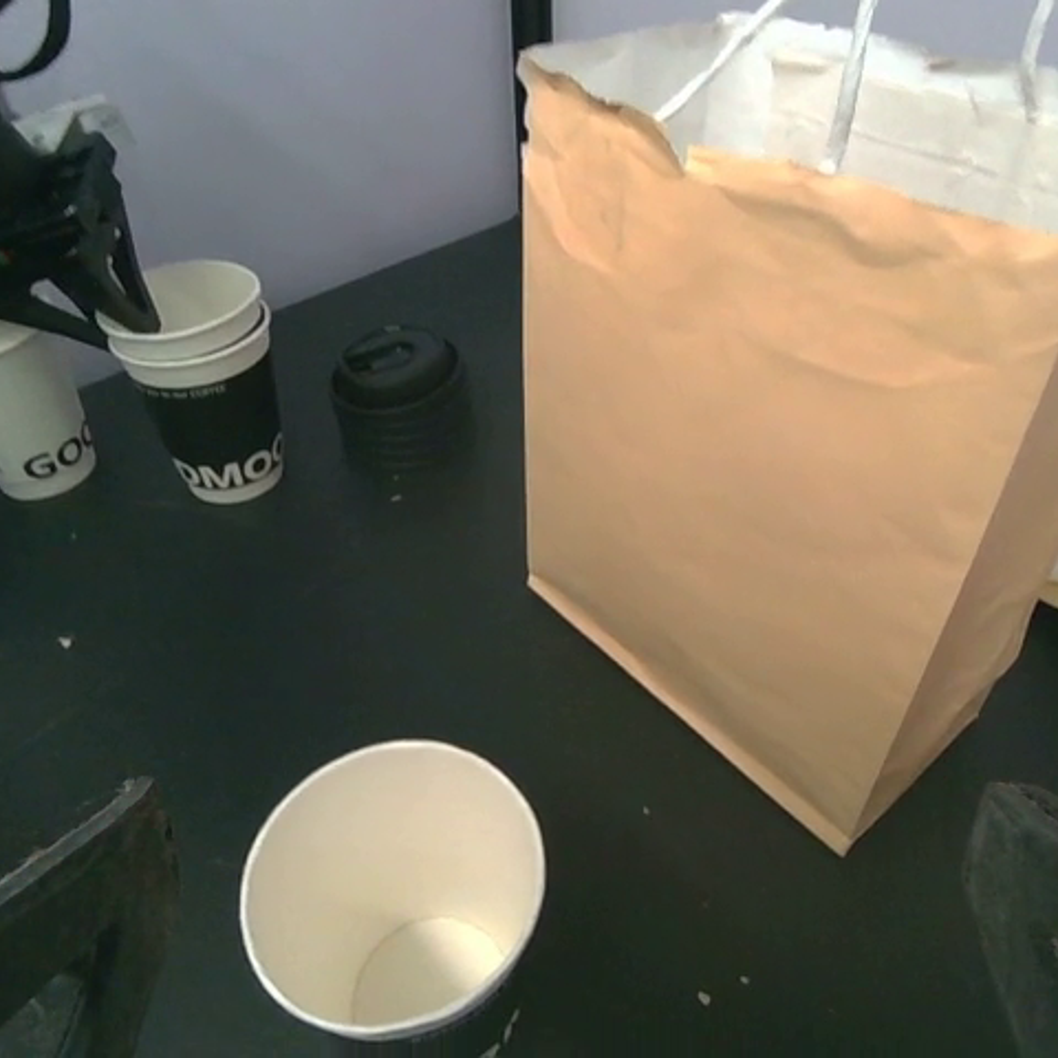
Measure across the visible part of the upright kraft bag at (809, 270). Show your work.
Physical size ≈ 28.6 cm
Endpoints: (621, 666), (914, 51)
Apparent size = √((914 − 621)² + (666 − 51)²) = 681 px
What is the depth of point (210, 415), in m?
0.492
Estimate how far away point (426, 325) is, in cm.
70.5
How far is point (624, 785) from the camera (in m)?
0.391
